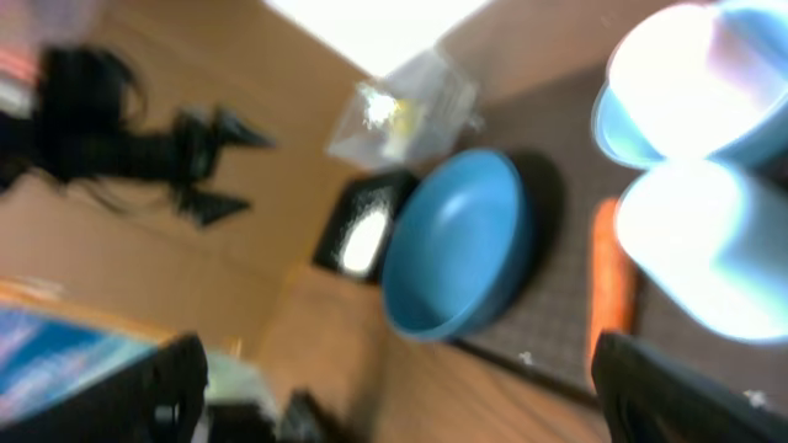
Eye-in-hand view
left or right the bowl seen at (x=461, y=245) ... right
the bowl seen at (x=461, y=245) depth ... 44.6cm
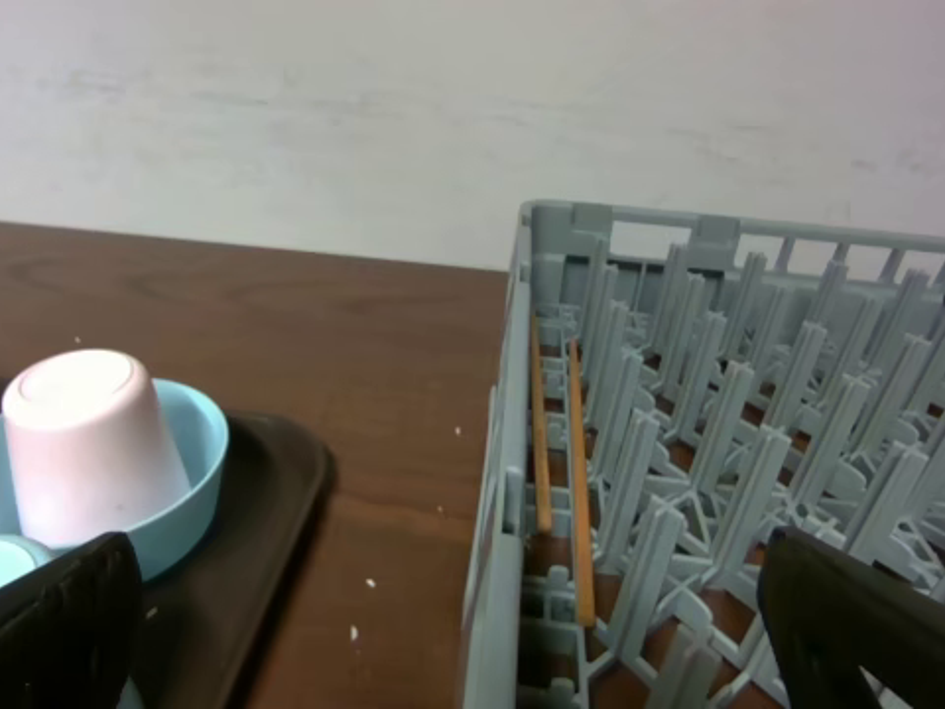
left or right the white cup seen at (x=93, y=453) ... left
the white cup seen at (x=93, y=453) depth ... 25.1cm
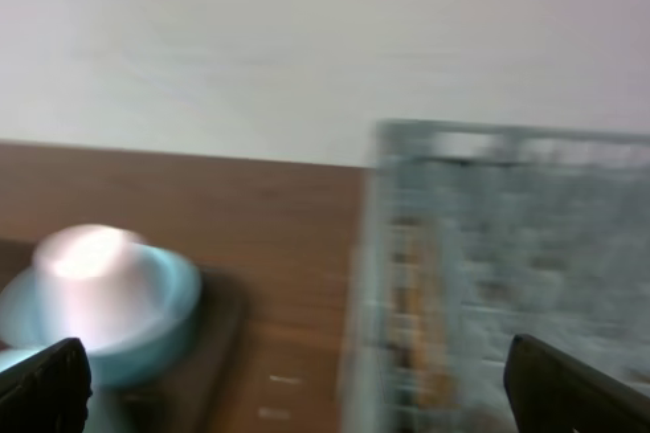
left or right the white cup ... left
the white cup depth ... 26.3cm
